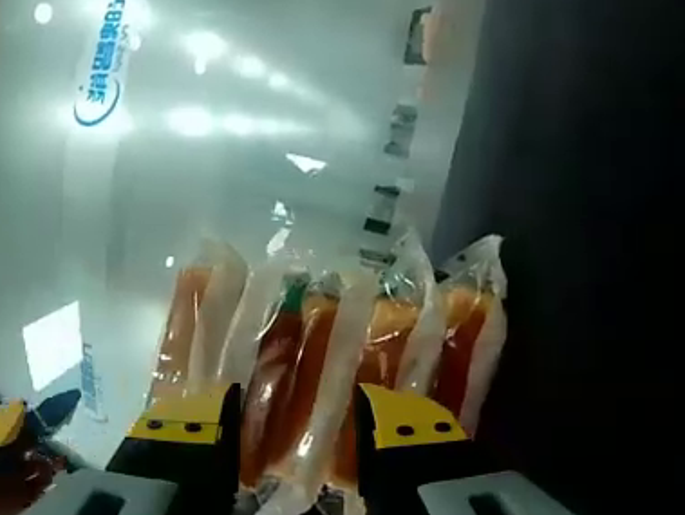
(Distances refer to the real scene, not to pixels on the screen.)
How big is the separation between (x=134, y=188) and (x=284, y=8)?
13.35 inches

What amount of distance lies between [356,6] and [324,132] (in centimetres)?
17.1

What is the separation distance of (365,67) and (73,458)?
1158 mm

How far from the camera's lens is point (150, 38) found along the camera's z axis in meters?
0.433

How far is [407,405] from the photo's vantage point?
0.097 meters

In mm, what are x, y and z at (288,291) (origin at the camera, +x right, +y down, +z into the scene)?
(-25, 16, 176)

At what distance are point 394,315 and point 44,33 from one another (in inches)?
28.99

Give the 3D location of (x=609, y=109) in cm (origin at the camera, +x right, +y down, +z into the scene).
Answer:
(10.5, -5.0, 11.2)

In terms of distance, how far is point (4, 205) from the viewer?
54.8 centimetres

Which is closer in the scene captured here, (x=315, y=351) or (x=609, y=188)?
(x=609, y=188)

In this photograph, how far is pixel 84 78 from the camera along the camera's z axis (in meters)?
0.457

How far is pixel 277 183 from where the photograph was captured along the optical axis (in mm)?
480

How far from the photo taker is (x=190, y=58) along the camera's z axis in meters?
0.439

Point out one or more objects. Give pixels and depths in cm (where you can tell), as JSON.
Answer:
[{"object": "sausage pack", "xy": [317, 340], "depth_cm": 16.9}, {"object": "dark table", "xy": [667, 159]}, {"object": "glass wall", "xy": [215, 87]}]

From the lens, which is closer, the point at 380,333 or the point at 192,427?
the point at 192,427

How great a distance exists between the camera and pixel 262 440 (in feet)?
0.541

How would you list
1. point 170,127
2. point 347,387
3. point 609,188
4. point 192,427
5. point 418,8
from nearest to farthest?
point 192,427 < point 609,188 < point 347,387 < point 418,8 < point 170,127

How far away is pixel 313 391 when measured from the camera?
0.556ft
